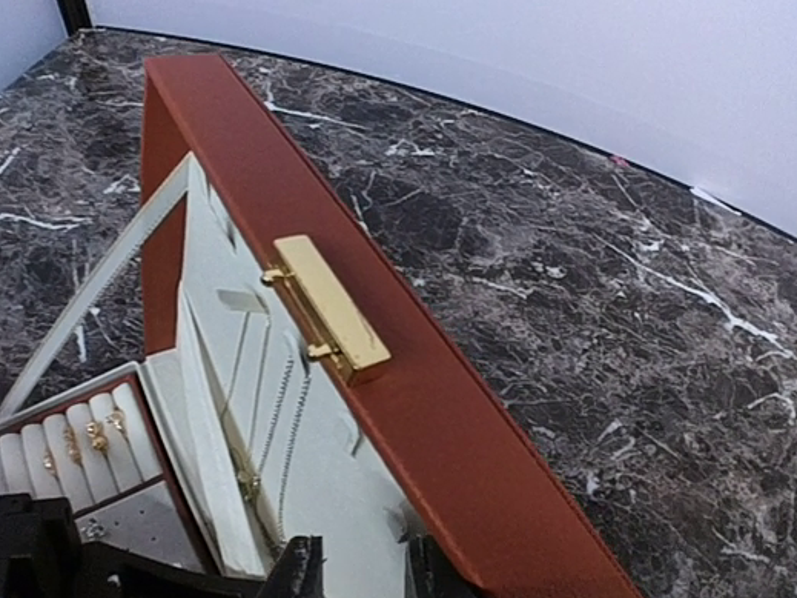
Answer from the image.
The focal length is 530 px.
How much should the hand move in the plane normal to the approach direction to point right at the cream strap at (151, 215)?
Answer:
3.2 in left, 1.2 in up.
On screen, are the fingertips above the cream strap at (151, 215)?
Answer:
No.
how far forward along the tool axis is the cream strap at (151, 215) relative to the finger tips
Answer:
4.8 in.
